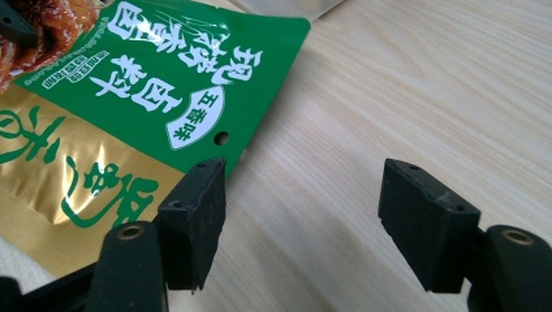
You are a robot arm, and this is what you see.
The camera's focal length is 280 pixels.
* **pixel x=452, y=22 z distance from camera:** 0.192 m
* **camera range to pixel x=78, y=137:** 0.136 m
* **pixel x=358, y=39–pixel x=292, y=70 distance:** 0.052 m
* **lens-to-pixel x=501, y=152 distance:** 0.143 m
